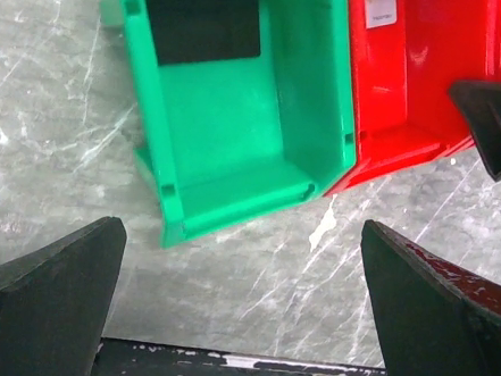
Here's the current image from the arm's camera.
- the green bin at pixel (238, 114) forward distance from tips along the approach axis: 0.152 m
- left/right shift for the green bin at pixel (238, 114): left 0.018 m
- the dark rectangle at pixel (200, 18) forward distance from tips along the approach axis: 0.164 m
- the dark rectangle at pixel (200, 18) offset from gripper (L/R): left 0.039 m
